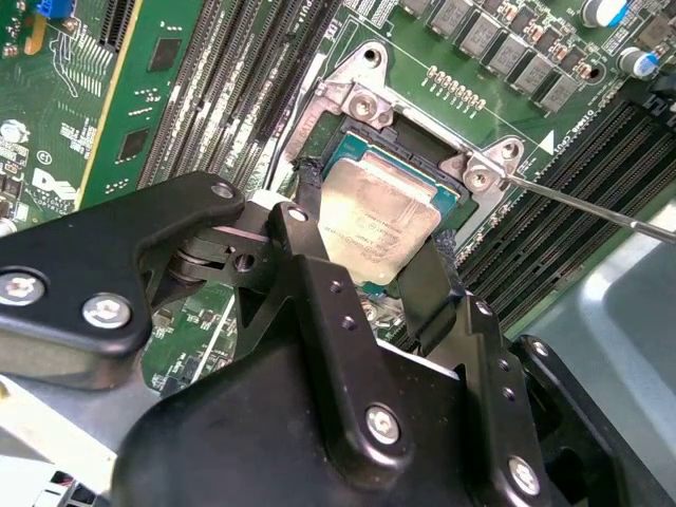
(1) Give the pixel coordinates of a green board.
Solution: 64,160
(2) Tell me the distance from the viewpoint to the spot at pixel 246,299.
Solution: 4.4 in
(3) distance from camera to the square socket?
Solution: 5.0 in
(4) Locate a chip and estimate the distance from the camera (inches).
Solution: 371,212, 5.6 in
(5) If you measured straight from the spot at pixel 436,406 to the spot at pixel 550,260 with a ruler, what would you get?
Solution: 4.3 in
